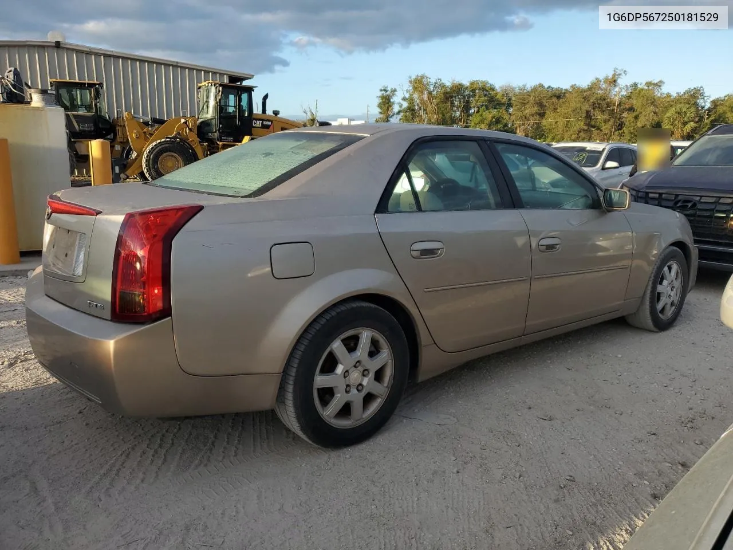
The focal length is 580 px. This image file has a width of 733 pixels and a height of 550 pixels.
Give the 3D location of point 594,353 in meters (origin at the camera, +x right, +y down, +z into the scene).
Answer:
(1.69, 0.58, 4.31)

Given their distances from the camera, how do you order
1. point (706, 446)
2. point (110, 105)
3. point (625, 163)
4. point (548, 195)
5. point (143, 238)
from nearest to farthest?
point (143, 238), point (706, 446), point (548, 195), point (625, 163), point (110, 105)

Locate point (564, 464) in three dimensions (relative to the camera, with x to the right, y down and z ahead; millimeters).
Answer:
(952, 908, 2799)

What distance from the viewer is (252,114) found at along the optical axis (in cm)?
1788

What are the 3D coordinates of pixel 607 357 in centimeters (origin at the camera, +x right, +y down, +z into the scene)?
(174, 60, 423)

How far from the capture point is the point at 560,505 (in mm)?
2488

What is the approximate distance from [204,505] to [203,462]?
1.16 feet

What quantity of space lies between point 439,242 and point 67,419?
7.22 ft

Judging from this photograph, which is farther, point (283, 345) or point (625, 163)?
point (625, 163)

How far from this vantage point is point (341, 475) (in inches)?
105

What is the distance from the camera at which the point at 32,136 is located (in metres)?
6.89

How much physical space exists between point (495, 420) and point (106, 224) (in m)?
2.21

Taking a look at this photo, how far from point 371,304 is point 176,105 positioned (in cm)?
3102

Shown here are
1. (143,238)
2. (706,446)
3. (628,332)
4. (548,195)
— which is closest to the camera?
(143,238)

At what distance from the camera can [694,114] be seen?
3083 cm

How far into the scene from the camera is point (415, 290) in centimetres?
296

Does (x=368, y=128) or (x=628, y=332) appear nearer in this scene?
(x=368, y=128)

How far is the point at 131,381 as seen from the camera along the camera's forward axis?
7.58 feet

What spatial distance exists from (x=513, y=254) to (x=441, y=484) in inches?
55.7

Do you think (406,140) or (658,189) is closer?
(406,140)

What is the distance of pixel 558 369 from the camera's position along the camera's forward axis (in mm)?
3986

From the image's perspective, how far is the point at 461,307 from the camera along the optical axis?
319 cm

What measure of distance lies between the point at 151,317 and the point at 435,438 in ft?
5.11
